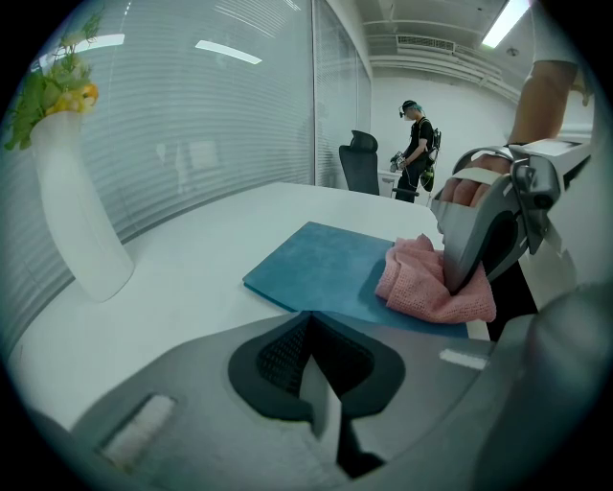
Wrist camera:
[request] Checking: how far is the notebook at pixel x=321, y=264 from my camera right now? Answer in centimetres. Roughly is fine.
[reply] About 17 centimeters.
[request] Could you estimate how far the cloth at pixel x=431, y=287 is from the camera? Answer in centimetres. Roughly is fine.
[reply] About 11 centimeters.
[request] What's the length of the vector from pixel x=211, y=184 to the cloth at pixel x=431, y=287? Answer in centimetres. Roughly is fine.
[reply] About 56 centimeters.
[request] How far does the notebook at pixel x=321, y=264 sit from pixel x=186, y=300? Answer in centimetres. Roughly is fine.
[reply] About 16 centimeters.
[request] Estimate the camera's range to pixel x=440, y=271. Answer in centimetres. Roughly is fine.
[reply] About 11 centimeters.
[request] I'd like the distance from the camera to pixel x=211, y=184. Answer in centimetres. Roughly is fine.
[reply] About 40 centimeters.
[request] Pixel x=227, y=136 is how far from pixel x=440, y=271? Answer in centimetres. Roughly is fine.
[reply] About 61 centimeters.
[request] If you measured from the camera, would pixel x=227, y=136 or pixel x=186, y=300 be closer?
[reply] Pixel x=186, y=300.
